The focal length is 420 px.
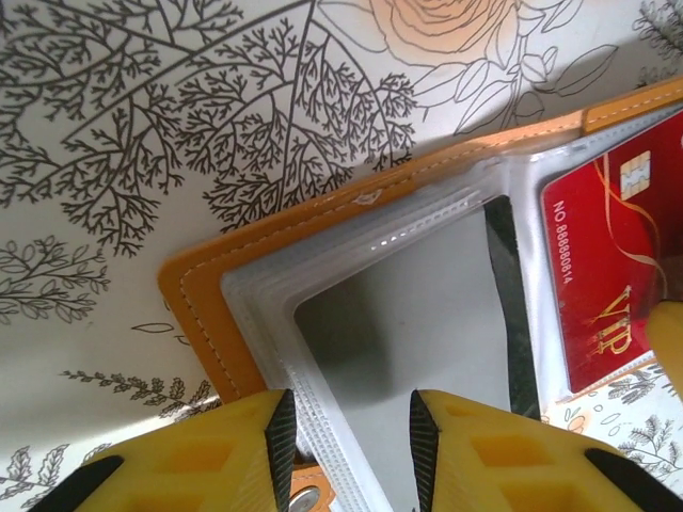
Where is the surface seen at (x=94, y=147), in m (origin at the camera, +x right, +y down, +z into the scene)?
(-0.043, -0.019, 0.071)

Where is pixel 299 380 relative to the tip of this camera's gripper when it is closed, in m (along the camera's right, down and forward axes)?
(-0.012, -0.007, -0.002)

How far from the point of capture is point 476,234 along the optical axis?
0.092 m

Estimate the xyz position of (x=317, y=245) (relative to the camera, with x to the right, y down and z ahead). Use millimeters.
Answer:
(-6, -2, 87)

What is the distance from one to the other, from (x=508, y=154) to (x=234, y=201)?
0.061 metres

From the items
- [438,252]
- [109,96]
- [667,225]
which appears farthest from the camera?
[667,225]

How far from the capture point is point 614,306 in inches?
4.75

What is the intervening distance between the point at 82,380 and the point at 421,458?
0.071m

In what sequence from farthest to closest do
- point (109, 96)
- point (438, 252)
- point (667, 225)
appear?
point (667, 225) → point (438, 252) → point (109, 96)

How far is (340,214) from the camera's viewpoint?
90 millimetres

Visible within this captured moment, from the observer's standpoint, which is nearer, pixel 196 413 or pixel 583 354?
pixel 196 413

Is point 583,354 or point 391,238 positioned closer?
point 391,238

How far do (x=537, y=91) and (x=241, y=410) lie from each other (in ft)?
0.323

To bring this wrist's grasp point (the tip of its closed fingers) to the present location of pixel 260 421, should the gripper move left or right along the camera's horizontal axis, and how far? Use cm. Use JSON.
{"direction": "left", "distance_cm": 1.7}

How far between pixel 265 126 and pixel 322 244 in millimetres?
26

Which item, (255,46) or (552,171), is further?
(552,171)

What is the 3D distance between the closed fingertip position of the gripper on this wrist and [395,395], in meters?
0.012

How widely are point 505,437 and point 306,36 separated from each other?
0.259 feet

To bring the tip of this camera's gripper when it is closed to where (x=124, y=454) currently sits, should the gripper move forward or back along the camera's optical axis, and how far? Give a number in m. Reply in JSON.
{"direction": "back", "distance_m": 0.031}

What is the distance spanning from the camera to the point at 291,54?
7.7 centimetres

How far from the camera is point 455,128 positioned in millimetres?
96

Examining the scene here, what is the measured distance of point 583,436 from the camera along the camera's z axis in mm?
67

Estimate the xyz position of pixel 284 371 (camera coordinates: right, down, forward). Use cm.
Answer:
(-1.3, 2.5, 9.1)

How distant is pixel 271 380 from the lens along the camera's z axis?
3.66 inches

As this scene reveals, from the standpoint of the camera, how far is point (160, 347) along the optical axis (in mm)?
89

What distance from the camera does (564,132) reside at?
3.70 inches

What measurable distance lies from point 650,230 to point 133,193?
0.126m
